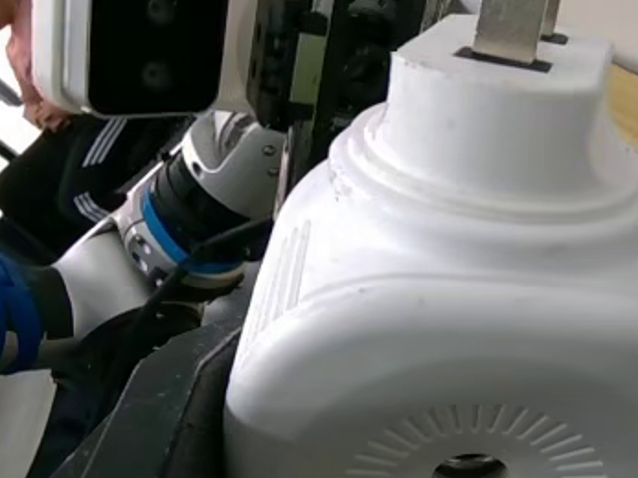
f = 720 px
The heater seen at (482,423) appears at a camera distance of 7.2 centimetres.
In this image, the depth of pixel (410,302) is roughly 6.6 centimetres.
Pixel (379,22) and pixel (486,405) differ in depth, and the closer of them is pixel (486,405).
